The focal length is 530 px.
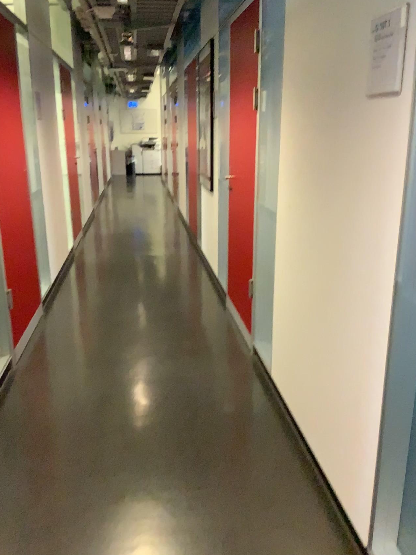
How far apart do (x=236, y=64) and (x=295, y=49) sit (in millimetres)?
1497

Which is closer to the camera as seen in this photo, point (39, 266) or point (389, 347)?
point (389, 347)

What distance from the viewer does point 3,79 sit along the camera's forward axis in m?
3.09

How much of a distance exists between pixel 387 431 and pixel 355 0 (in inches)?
53.2

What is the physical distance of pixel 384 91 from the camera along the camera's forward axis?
1490 millimetres

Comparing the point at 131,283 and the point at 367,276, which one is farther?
the point at 131,283

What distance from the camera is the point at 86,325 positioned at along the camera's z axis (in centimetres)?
387

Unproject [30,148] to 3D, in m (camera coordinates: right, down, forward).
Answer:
(-1.29, -0.94, 3.79)

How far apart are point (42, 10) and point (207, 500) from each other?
4.22m

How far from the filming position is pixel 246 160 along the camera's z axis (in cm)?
372

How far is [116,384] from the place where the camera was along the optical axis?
2.97 m

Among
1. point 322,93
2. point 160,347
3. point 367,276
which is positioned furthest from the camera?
point 160,347

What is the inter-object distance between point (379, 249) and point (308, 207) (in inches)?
28.2

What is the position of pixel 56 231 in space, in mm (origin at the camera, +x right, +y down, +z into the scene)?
(-1389, -420, 4808)

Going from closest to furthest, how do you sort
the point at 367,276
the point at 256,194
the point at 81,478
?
1. the point at 367,276
2. the point at 81,478
3. the point at 256,194

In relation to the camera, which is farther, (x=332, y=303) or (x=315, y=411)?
(x=315, y=411)

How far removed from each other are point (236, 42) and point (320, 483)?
9.46ft

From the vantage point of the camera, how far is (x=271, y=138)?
294 centimetres

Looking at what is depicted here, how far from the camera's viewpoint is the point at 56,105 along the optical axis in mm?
4889

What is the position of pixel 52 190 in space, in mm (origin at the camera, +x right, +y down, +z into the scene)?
(-1387, -778, 4649)

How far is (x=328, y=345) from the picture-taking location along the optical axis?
6.73ft

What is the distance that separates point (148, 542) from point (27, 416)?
3.58 ft

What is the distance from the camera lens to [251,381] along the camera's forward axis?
9.77ft
